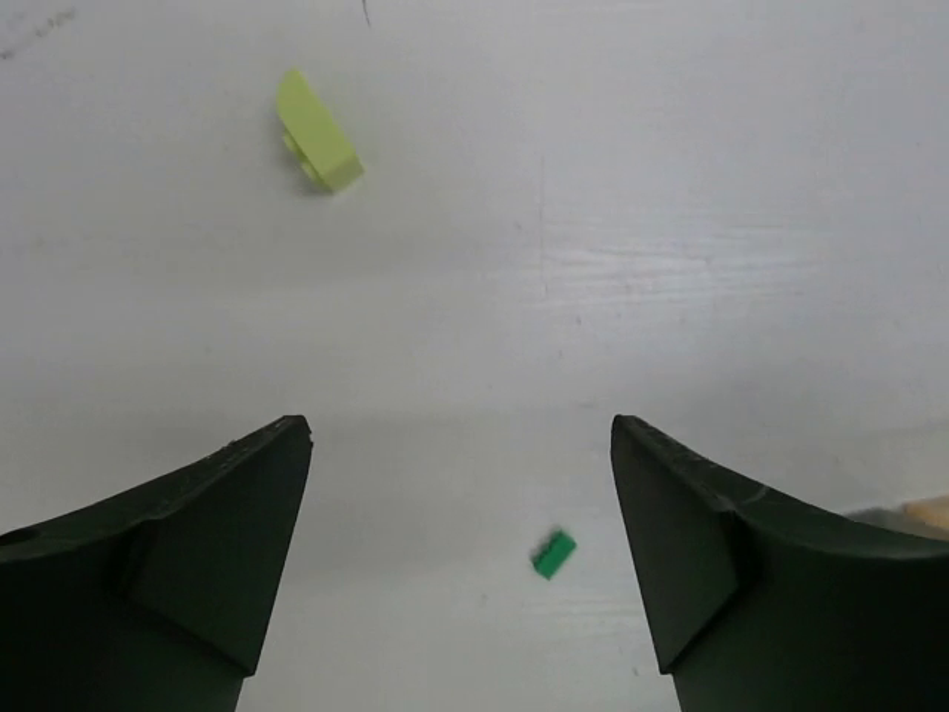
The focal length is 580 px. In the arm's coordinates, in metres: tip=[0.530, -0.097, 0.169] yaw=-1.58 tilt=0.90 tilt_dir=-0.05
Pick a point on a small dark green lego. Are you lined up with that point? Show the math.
Small dark green lego: pixel (558, 548)
Where the gripper would land if it went straight down: (454, 398)
Error right in the picture: about 0.054 m
Error up in the picture: about -0.079 m
Picture right, in the arm's axes = (cos(yaw), sin(yaw)) = (cos(-1.58), sin(-1.58)) = (-0.009, -1.000)
Picture up, in the arm's axes = (-sin(yaw), cos(yaw)) = (1.000, -0.009)
Move = error right * picture right + error up * picture up = 0.054 * (-0.009, -1.000) + (-0.079) * (1.000, -0.009) = (-0.079, -0.053) m
Goal = tip + move = (0.530, -0.097) + (-0.079, -0.053) = (0.451, -0.150) m
Length of the move = sqrt((-0.079)^2 + (-0.053)^2) = 0.095 m
Lined up (within 0.02 m)? 0.095 >= 0.02, so no
